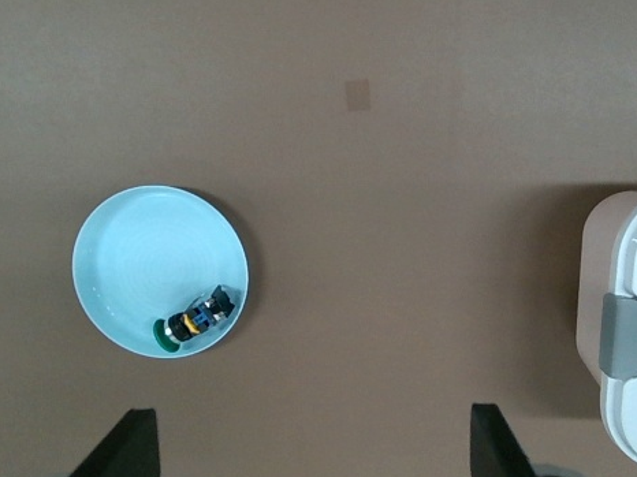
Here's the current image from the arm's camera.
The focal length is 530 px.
Looking through the camera, point <332, 402> is about 591 mm away.
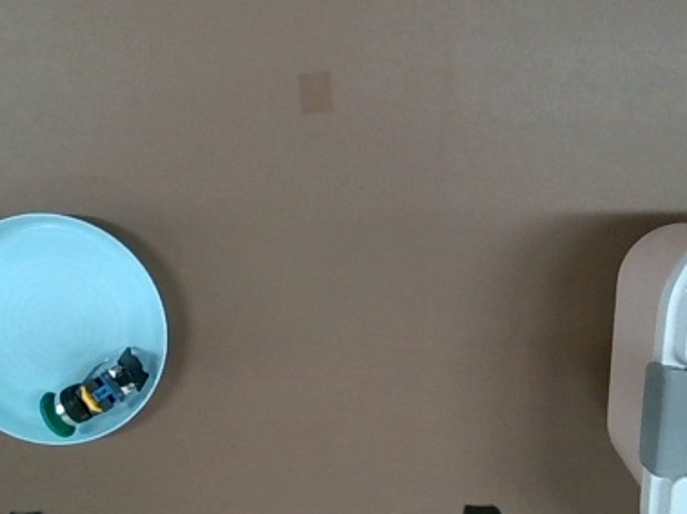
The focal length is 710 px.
Looking through the camera, point <589, 480> is about 576 mm away.
